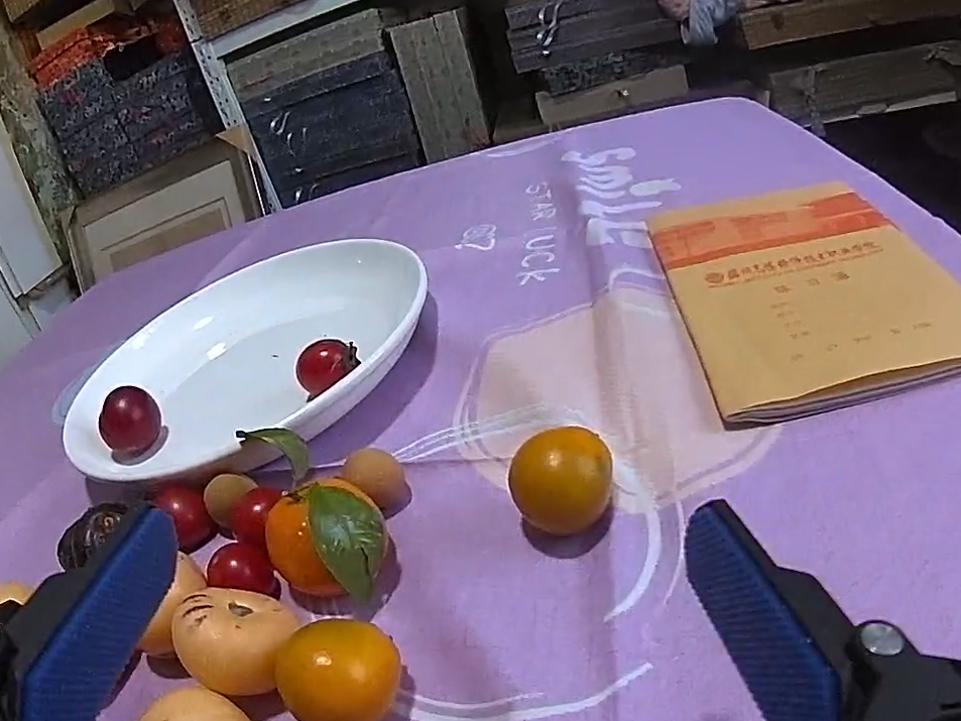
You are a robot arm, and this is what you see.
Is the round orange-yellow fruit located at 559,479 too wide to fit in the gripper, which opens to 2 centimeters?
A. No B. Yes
B

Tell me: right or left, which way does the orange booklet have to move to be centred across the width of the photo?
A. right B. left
B

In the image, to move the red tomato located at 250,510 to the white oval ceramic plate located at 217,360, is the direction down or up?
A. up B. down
A

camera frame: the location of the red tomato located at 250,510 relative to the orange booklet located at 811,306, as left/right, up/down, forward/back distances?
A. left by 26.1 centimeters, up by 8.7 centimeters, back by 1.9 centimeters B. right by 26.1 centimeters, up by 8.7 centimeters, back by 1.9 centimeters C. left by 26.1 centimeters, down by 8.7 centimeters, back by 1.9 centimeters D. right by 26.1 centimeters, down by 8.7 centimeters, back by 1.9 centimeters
C

